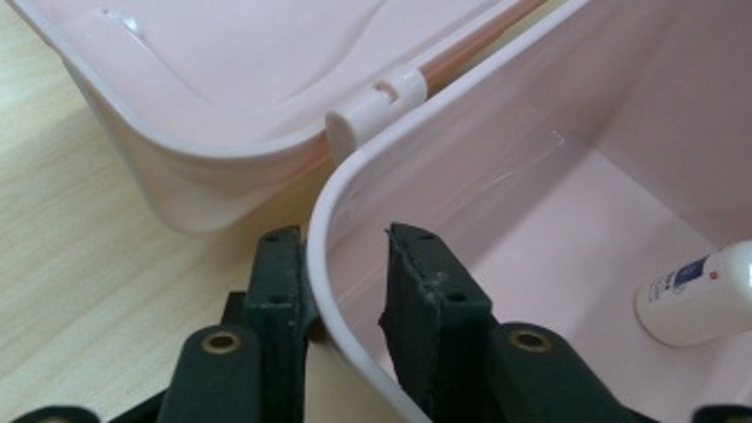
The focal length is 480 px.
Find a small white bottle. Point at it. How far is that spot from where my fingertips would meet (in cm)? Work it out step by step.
Where the fingertips would meet: at (348, 262), depth ~ 11.4 cm
Small white bottle: at (706, 289), depth ~ 18.6 cm
Ahead = object depth - fingertip depth = 18.6 - 11.4 = 7.2 cm
Right of the fingertips ~ 14.6 cm
Down from the fingertips ~ 1.5 cm
Total distance = sqrt(ahead**2 + right**2 + down**2) = sqrt(7.2**2 + 14.6**2 + 1.5**2) = 16.3 cm
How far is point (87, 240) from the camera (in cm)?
20.9
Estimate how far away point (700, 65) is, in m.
0.203
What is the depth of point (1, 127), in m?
0.228
